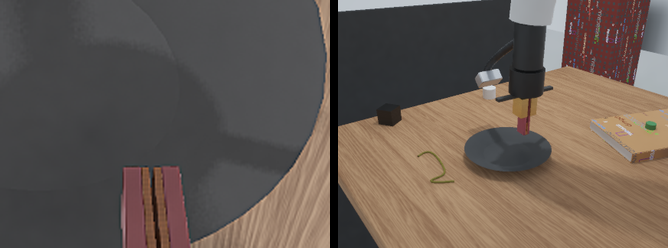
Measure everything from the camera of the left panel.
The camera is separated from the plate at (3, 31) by 12cm.
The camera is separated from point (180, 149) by 15cm.
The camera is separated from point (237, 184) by 16cm.
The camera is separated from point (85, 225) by 18cm.
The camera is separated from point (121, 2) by 12cm.
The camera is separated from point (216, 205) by 16cm.
